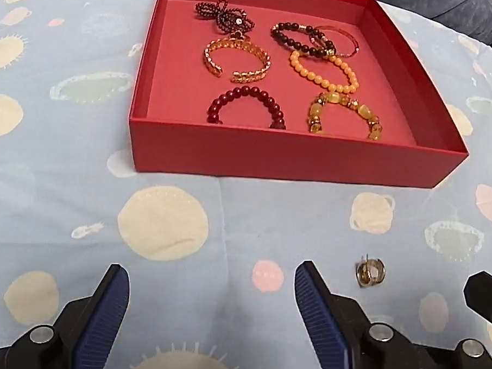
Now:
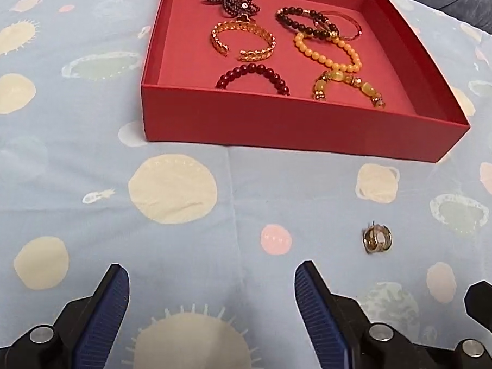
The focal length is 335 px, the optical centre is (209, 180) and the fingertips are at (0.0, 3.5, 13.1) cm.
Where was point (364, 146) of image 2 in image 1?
[359, 175]
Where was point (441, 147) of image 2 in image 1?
[438, 173]
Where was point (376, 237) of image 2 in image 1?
[369, 271]
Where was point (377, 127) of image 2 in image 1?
[374, 156]
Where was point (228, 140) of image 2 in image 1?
[220, 171]
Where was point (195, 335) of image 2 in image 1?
out of view
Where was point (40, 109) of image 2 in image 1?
[28, 134]
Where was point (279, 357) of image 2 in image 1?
out of view
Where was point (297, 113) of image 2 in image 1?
[291, 144]
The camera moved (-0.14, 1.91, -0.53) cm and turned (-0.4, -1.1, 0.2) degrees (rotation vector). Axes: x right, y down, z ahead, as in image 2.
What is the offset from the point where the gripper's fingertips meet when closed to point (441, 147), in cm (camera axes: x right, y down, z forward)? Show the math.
Same point in image 1: (438, 173)
Lens distortion: too large to triangulate
Depth by eye ≈ 21.9 cm
Right of the camera ≈ 18.4 cm
Down from the camera ≈ -2.6 cm
Offset = (right, down, depth) − fingertips = (18.4, -2.6, 21.9) − (0.0, 3.5, 13.1) = (18.4, -6.1, 8.8) cm
Between the fingers? no
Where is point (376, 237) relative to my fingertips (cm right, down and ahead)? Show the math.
Same point in image 1: (369, 271)
Lens distortion: too large to triangulate
Depth by eye ≈ 19.3 cm
Right of the camera ≈ 10.6 cm
Down from the camera ≈ 3.7 cm
Offset = (right, down, depth) − fingertips = (10.6, 3.7, 19.3) − (0.0, 3.5, 13.1) = (10.6, 0.2, 6.2) cm
Between the fingers? no
